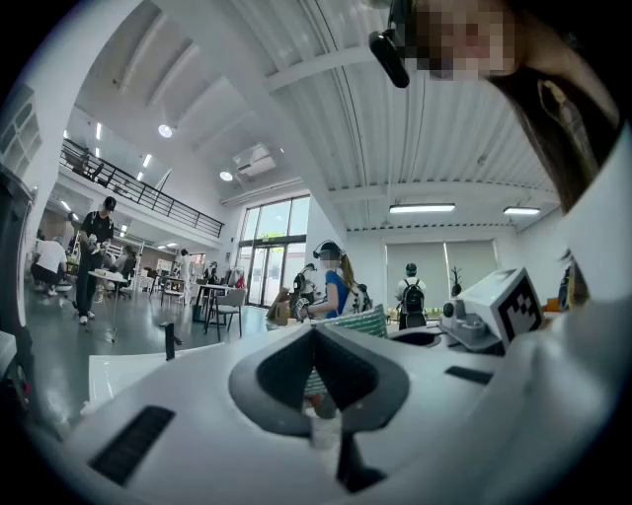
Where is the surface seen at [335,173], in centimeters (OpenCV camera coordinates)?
(32.7, -120.4, 208.6)

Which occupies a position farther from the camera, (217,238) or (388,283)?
(217,238)

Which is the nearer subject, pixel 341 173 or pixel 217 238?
pixel 341 173

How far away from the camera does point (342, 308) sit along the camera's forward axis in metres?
1.13

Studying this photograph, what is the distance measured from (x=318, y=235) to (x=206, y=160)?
5.57 metres

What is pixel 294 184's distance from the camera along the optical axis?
16.986 feet

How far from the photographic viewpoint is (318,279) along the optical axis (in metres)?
4.16

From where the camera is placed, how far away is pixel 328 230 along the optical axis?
175.20 inches

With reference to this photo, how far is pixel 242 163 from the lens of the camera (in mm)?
4351

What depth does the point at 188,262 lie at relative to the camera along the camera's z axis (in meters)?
3.50

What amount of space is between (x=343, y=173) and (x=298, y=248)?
10.975 feet

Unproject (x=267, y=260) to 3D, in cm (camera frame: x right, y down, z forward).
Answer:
(-173.6, 31.3, 542.6)

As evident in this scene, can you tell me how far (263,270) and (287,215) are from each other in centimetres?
229.1

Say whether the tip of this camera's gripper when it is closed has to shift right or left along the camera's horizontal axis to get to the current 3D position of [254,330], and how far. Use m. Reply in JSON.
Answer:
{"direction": "left", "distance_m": 1.097}

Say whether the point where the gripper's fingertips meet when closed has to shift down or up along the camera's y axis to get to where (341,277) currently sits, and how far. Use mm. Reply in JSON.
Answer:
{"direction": "down", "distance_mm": 157}

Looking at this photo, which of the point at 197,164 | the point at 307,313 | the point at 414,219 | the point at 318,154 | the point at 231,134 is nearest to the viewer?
the point at 307,313

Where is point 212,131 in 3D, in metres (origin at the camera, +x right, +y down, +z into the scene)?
(-3.437, -4.140, 3.667)

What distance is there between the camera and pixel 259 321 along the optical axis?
321.2 cm

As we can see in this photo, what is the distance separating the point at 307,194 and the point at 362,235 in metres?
2.70

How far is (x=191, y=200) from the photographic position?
483.0 cm

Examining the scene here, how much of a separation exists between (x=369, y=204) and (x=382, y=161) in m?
1.10

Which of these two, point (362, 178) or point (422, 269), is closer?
point (362, 178)

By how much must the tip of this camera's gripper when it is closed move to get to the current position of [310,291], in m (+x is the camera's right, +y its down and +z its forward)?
(-0.079, 0.853, 3.283)

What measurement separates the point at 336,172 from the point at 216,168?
600.5 cm

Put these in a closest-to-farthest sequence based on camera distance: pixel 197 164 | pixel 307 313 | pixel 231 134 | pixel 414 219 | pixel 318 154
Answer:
pixel 307 313, pixel 318 154, pixel 414 219, pixel 231 134, pixel 197 164

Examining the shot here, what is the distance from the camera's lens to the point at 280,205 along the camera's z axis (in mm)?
5851

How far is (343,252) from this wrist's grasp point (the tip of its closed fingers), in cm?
128.1
